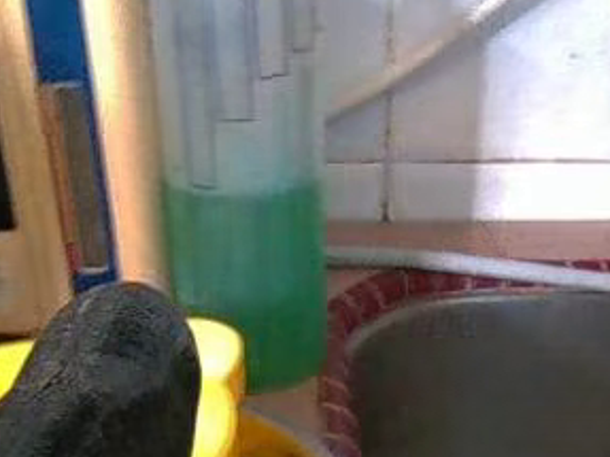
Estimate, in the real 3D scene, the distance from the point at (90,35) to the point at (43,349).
230 mm
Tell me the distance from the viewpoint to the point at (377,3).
477 mm
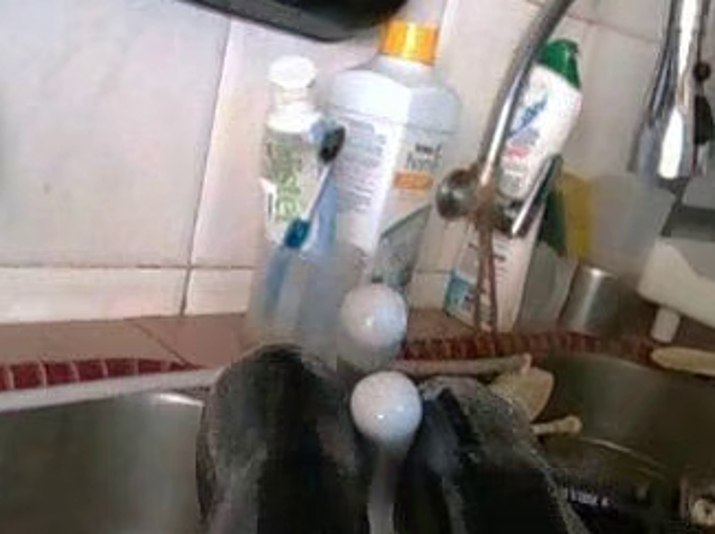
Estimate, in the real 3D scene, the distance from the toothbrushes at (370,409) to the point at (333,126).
435 mm
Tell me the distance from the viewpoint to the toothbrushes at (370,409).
91 mm
